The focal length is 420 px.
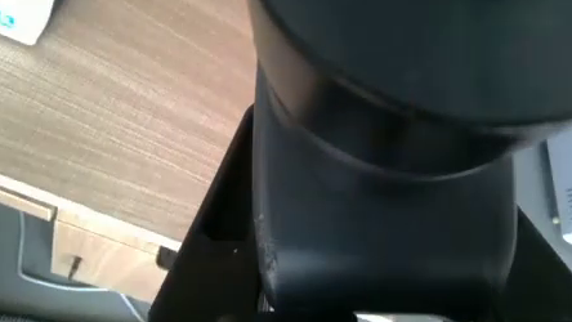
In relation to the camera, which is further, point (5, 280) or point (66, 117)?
point (5, 280)

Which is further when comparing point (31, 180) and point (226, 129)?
point (226, 129)

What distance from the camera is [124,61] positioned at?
0.42m

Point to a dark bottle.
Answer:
(461, 18)

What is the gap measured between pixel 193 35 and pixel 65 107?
160 mm

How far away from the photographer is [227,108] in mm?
462

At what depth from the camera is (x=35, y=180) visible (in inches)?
13.94

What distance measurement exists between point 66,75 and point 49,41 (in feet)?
0.12

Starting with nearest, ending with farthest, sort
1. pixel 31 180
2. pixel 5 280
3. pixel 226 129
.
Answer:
1. pixel 31 180
2. pixel 226 129
3. pixel 5 280

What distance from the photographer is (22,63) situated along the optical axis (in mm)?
374

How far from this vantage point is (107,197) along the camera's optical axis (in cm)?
37.8

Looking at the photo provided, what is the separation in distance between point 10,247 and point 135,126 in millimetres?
715

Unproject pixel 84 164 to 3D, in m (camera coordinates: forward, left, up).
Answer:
(0.376, 0.176, -0.002)

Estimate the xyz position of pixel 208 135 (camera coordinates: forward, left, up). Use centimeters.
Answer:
(44.2, 8.0, 2.7)

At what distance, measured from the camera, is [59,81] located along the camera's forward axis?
0.39 metres

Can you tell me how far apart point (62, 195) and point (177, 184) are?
9.7 centimetres

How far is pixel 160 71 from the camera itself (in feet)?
1.43

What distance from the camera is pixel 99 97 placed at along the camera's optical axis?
0.40 meters
